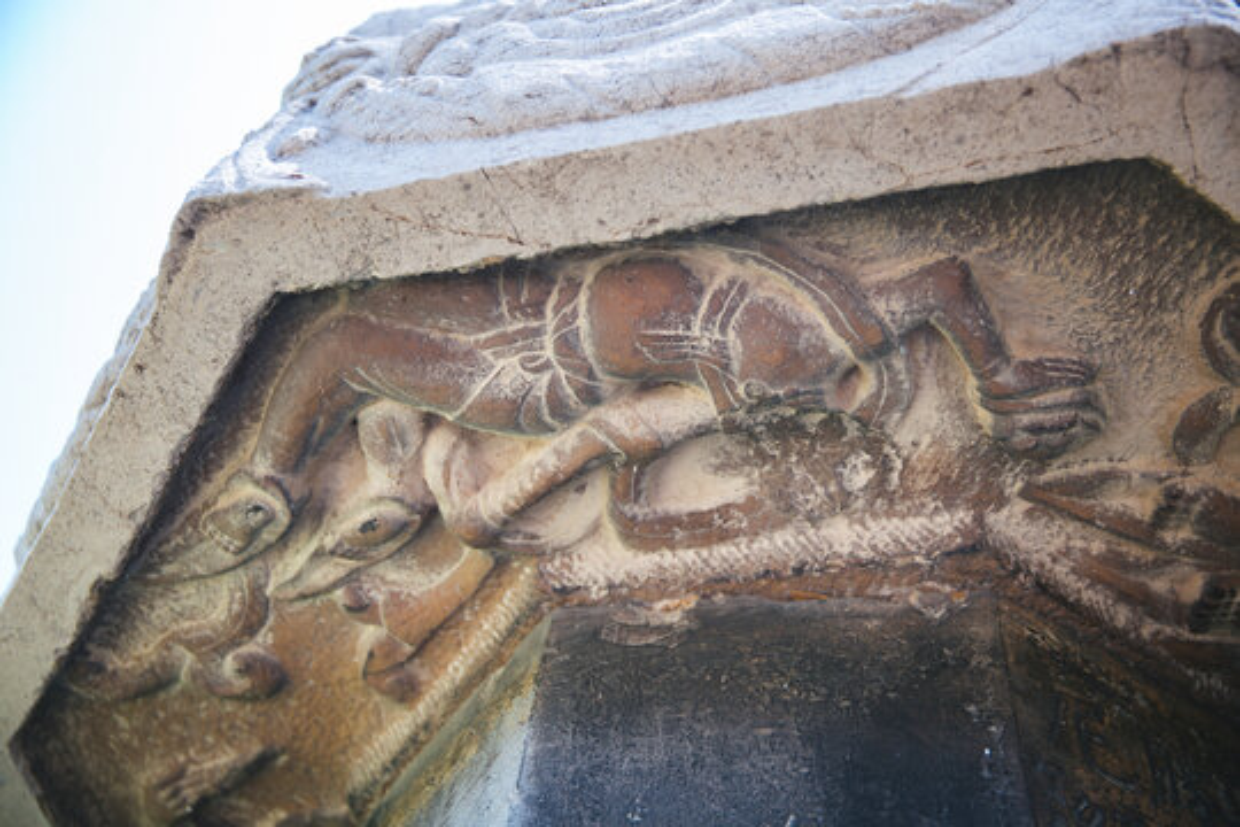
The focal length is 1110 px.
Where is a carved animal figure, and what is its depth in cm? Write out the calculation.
Position in the image: (621, 371)
Opposite edges: (173, 536), (1082, 364)
Span in pixels = √((1082 - 173)² + (536 - 364)²) = 925 px
Actual span ≈ 68.0 cm
Depth = focal length × actual span / span in pixels = 1110 × 68.0 / 925 = 81.6 cm
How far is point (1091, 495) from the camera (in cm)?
82.4
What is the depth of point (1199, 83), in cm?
64.7
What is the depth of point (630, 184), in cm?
73.0
